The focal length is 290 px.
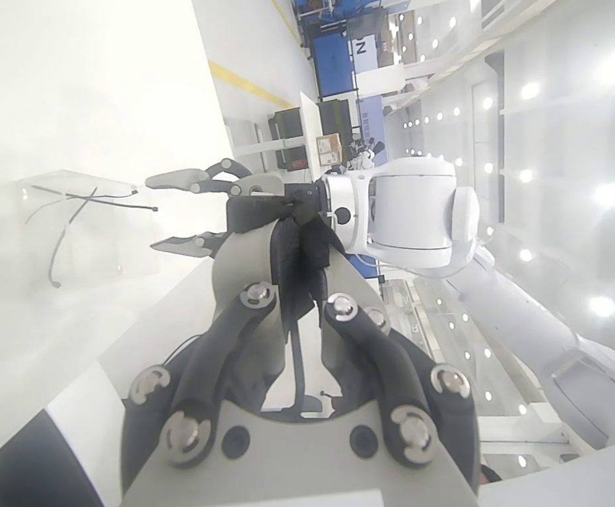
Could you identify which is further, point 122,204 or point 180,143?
point 180,143

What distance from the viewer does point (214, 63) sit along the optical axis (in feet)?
6.752

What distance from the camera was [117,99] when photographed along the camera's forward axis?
330 millimetres

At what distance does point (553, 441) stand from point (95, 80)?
22.130 feet

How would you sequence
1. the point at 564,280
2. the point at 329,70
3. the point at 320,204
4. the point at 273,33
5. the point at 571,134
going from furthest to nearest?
the point at 329,70 > the point at 564,280 > the point at 571,134 > the point at 273,33 > the point at 320,204

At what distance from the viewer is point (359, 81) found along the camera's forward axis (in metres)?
5.629

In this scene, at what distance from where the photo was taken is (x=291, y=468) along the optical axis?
62mm

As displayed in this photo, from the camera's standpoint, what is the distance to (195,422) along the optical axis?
0.065 m

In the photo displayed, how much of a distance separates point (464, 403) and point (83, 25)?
442mm

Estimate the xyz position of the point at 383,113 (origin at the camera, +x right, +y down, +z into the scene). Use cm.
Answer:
(161.2, -297.1, 601.6)

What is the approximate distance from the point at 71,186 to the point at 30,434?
1.607 ft

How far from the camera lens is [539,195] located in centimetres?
472.0

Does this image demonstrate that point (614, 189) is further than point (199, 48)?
Yes

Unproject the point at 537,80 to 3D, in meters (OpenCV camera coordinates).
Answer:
(3.577, -2.705, 4.391)

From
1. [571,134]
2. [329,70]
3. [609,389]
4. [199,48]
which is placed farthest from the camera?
[329,70]

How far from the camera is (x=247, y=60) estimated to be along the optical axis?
2.667m

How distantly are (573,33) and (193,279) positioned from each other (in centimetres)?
577.0

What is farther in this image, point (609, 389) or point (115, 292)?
point (609, 389)

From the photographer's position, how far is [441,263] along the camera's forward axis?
284mm

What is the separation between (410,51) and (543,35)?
2.246m

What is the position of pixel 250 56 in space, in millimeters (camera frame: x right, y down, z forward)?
(-552, -1928, 2737)

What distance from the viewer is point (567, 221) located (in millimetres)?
4381

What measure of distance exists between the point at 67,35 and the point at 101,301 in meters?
0.262
